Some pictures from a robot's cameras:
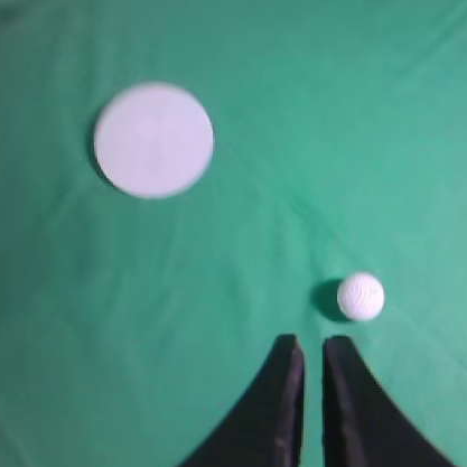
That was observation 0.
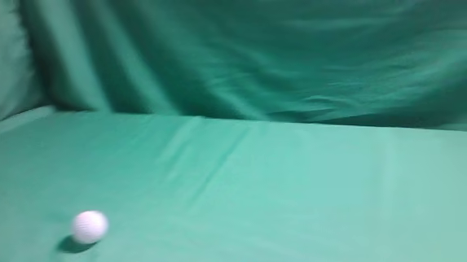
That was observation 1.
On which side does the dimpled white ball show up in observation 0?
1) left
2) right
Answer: 2
